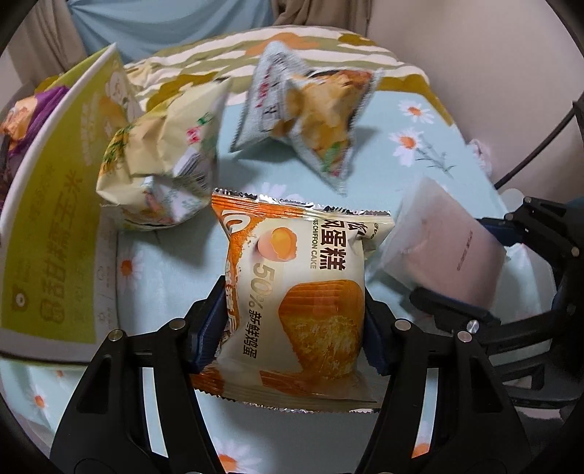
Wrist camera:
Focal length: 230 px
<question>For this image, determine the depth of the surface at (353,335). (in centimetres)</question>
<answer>7.8</answer>
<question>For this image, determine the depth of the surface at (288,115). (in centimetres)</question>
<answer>15.8</answer>
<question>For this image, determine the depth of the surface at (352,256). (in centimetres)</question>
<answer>8.9</answer>
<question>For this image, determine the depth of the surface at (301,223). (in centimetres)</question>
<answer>9.3</answer>
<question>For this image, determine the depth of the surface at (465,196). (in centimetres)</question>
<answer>17.1</answer>
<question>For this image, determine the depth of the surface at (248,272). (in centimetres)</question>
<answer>8.5</answer>
